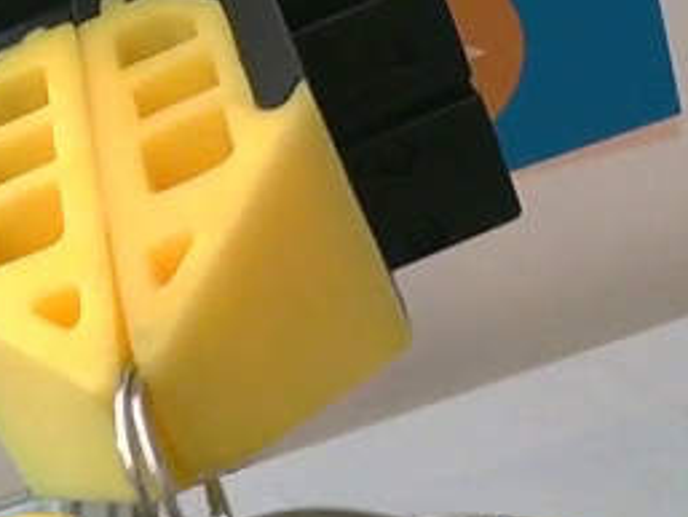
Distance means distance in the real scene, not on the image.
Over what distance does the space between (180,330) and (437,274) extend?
750mm

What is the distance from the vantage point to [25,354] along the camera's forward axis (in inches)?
3.88

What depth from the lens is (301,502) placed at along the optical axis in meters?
0.731

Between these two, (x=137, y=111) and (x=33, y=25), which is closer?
(x=137, y=111)

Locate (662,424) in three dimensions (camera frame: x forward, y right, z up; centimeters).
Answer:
(70.1, 20.5, -10.6)

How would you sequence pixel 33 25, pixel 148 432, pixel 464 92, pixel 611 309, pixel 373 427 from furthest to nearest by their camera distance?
pixel 611 309, pixel 373 427, pixel 464 92, pixel 33 25, pixel 148 432

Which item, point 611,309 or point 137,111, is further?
point 611,309

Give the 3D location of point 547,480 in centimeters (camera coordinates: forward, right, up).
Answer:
(68.3, 12.7, -13.9)

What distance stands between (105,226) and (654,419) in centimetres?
65.3

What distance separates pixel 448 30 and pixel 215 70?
0.056 m

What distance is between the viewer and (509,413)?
76.0cm

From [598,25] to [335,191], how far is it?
725 millimetres

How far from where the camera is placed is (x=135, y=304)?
0.098m

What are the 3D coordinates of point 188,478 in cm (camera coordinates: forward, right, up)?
(9.9, -1.5, -2.0)

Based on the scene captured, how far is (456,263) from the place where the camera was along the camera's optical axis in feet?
2.753

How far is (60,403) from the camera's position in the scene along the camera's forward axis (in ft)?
0.327

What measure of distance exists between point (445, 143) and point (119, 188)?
7.4 centimetres

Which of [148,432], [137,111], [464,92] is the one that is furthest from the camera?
[464,92]

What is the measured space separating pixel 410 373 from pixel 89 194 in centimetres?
76.6

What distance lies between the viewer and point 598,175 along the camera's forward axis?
832 mm

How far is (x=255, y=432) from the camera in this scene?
0.102m

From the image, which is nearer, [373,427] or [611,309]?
[373,427]

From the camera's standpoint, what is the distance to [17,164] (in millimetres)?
121
